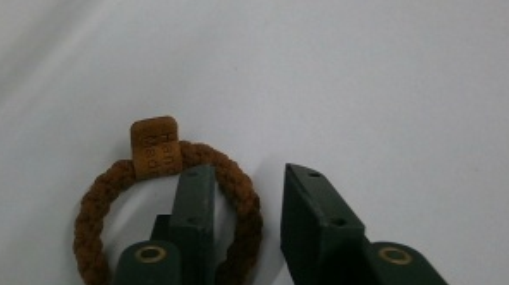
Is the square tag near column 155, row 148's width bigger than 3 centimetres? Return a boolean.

false

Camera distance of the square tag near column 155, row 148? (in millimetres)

114 millimetres

